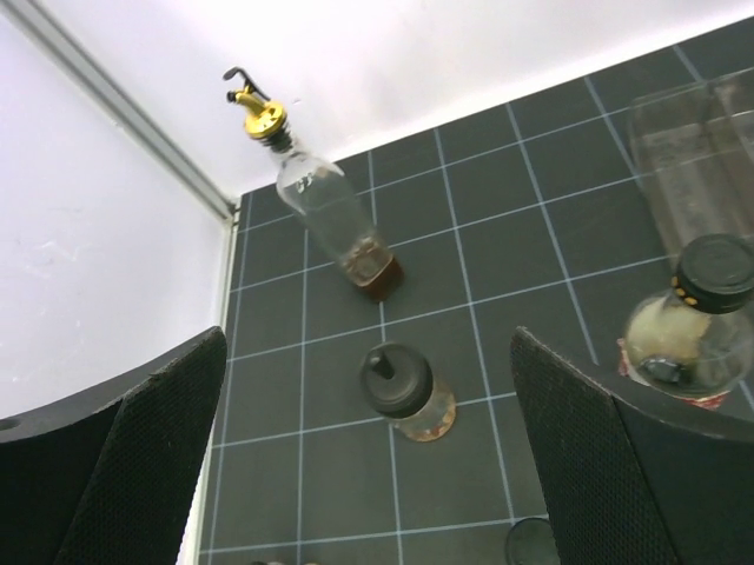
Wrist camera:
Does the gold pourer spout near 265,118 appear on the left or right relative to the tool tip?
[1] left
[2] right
1

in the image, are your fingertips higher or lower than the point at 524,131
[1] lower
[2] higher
1

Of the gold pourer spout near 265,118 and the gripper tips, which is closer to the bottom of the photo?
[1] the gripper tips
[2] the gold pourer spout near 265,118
1

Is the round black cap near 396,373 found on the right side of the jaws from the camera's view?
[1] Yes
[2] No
1

